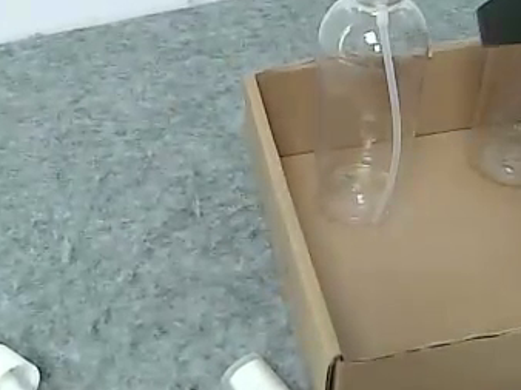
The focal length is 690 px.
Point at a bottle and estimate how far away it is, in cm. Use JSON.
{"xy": [375, 30], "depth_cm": 26.5}
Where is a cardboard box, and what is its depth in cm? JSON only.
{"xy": [490, 292], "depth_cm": 31.0}
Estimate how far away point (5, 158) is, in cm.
37.8
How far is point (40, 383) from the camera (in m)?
0.28
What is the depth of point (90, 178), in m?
0.36
